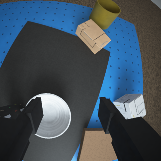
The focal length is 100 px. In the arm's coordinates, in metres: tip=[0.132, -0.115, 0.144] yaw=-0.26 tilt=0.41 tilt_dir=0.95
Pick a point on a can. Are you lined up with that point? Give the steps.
Can: pixel (1, 112)
Going straight down, the gripper lands at: (62, 100)
Offset right in the image ≈ -0.112 m
Offset up in the image ≈ -0.021 m
Image right, in the arm's axes = (cos(yaw), sin(yaw)) = (cos(-0.26), sin(-0.26)) = (0.966, -0.257)
Image up, in the arm's axes = (-sin(yaw), cos(yaw)) = (0.257, 0.966)
Move = offset right × image right + offset up × image up = -0.112 × (0.966, -0.257) + (-0.021) × (0.257, 0.966) = (-0.114, 0.008) m
Goal = tip + move = (0.132, -0.115) + (-0.114, 0.008) = (0.018, -0.107) m
Length of the move = √((-0.114)² + 0.008²) = 0.114 m
Lined up (within 0.02 m)? 0.114 ≥ 0.02, so no
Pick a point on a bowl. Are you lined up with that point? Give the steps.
Bowl: pixel (53, 116)
Going straight down, the gripper lands at: (62, 100)
Offset right in the image ≈ -0.023 m
Offset up in the image ≈ -0.049 m
Image right, in the arm's axes = (cos(yaw), sin(yaw)) = (cos(-0.26), sin(-0.26)) = (0.966, -0.257)
Image up, in the arm's axes = (-sin(yaw), cos(yaw)) = (0.257, 0.966)
Move = offset right × image right + offset up × image up = -0.023 × (0.966, -0.257) + (-0.049) × (0.257, 0.966) = (-0.035, -0.041) m
Goal = tip + move = (0.132, -0.115) + (-0.035, -0.041) = (0.097, -0.156) m
Length of the move = √((-0.035)² + (-0.041)²) = 0.054 m
Lined up (within 0.02 m)? 0.054 ≥ 0.02, so no
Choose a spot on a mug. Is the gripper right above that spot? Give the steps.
Mug: pixel (103, 14)
Going straight down, the gripper lands at: (62, 100)
Offset right in the image ≈ 0.121 m
Offset up in the image ≈ 0.258 m
Image right, in the arm's axes = (cos(yaw), sin(yaw)) = (cos(-0.26), sin(-0.26)) = (0.966, -0.257)
Image up, in the arm's axes = (-sin(yaw), cos(yaw)) = (0.257, 0.966)
Move = offset right × image right + offset up × image up = 0.121 × (0.966, -0.257) + 0.258 × (0.257, 0.966) = (0.183, 0.218) m
Goal = tip + move = (0.132, -0.115) + (0.183, 0.218) = (0.315, 0.103) m
Length of the move = √(0.183² + 0.218²) = 0.285 m
Lined up (within 0.02 m)? 0.285 ≥ 0.02, so no
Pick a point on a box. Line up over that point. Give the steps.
Box: pixel (131, 105)
Going straight down, the gripper lands at: (62, 100)
Offset right in the image ≈ 0.174 m
Offset up in the image ≈ -0.021 m
Image right, in the arm's axes = (cos(yaw), sin(yaw)) = (cos(-0.26), sin(-0.26)) = (0.966, -0.257)
Image up, in the arm's axes = (-sin(yaw), cos(yaw)) = (0.257, 0.966)
Move = offset right × image right + offset up × image up = 0.174 × (0.966, -0.257) + (-0.021) × (0.257, 0.966) = (0.163, -0.065) m
Goal = tip + move = (0.132, -0.115) + (0.163, -0.065) = (0.295, -0.180) m
Length of the move = √(0.163² + (-0.065)²) = 0.175 m
Lined up to begin with (within 0.02 m)? 0.175 ≥ 0.02, so no
